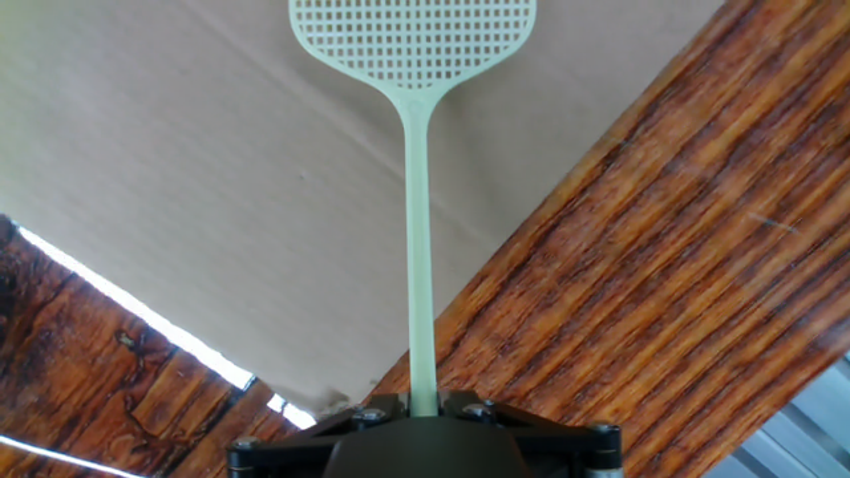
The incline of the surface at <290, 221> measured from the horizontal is 0°.
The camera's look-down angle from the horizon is 70°.
